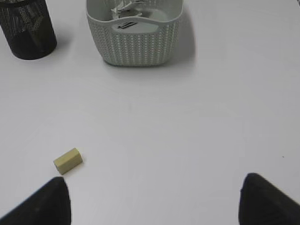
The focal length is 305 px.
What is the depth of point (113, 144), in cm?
40.6
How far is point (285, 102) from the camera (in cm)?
46.0
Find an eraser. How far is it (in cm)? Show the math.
Position in the image: (67, 160)
Opposite edges: (57, 168), (80, 154)
Span in pixels = √((80 − 57)² + (168 − 154)²) = 27 px
True span ≈ 3.1 cm
Depth = focal length × true span / span in pixels = 305 × 3.1 / 27 = 35.0 cm
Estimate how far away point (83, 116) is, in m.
0.436
